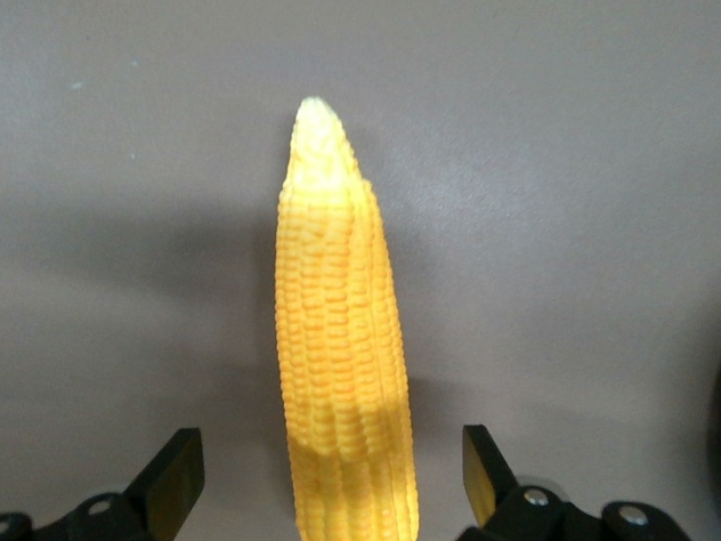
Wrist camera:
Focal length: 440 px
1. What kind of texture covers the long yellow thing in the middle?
It is covered in bumpy kernels arranged in lengthwise rows.
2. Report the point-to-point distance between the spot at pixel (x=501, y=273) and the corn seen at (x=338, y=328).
Around 8.1cm
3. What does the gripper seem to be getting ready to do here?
It seems to be lining up to pick up an ear of corn.
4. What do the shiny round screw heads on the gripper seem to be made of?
They seem to be made of metal.
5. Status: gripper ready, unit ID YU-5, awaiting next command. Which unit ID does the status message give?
The status message gives the unit ID as YU-5.
